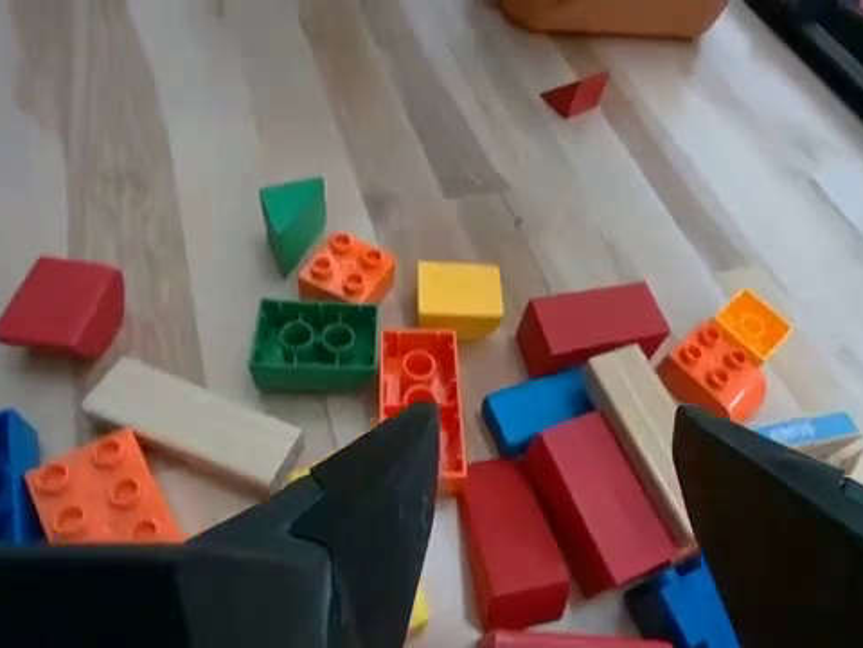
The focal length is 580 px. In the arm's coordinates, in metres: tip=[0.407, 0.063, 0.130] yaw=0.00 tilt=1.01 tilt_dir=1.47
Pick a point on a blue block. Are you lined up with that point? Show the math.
Blue block: pixel (545, 402)
Spot straight below the gripper: (486, 577)
Error right in the picture ≈ 0.023 m
Error up in the picture ≈ 0.072 m
Picture right, in the arm's axes = (cos(yaw), sin(yaw)) = (cos(0.00), sin(0.00)) = (1.000, 0.000)
Picture up, in the arm's axes = (-sin(yaw), cos(yaw)) = (0.000, 1.000)
Move = error right · picture right + error up · picture up = 0.023 · (1.000, 0.000) + 0.072 · (0.000, 1.000) = (0.023, 0.072) m
Target = tip + move = (0.407, 0.063) + (0.023, 0.072) = (0.430, 0.135) m
Length of the move = √(0.023² + 0.072²) = 0.076 m
Lined up (within 0.02 m)? 0.076 ≥ 0.02, so no
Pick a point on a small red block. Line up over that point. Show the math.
Small red block: pixel (62, 317)
Spot straight below the gripper: (486, 577)
Error right in the picture ≈ -0.165 m
Error up in the picture ≈ 0.081 m
Picture right, in the arm's axes = (cos(yaw), sin(yaw)) = (cos(0.00), sin(0.00)) = (1.000, 0.000)
Picture up, in the arm's axes = (-sin(yaw), cos(yaw)) = (0.000, 1.000)
Move = error right · picture right + error up · picture up = -0.165 · (1.000, 0.000) + 0.081 · (0.000, 1.000) = (-0.165, 0.081) m
Target = tip + move = (0.407, 0.063) + (-0.165, 0.081) = (0.242, 0.144) m
Length of the move = √((-0.165)² + 0.081²) = 0.184 m
Lined up already (within 0.02 m)? 0.184 ≥ 0.02, so no
